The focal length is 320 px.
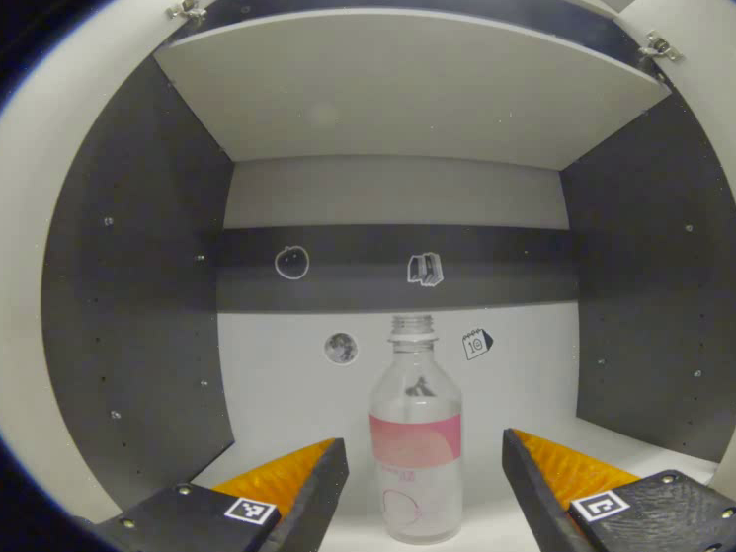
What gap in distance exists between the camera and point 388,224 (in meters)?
0.39

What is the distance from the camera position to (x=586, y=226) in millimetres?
366

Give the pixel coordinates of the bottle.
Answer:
(416, 452)

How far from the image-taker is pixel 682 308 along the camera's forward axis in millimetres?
204

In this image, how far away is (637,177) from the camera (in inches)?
10.07

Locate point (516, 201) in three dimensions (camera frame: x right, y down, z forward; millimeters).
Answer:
(208, -122, 402)

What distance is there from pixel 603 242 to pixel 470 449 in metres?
0.36

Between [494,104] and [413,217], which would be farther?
[413,217]

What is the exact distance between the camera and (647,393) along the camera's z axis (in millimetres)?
239

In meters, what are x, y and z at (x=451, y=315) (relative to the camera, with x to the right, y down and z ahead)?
(0.103, 0.056, 0.377)

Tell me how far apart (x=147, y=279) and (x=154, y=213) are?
0.07 m

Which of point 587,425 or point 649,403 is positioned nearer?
point 649,403

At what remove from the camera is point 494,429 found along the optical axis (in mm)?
351

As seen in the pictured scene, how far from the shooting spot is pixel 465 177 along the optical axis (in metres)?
0.41

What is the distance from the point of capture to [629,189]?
0.895ft

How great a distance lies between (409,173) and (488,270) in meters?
0.18

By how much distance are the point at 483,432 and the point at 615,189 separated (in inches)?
15.97
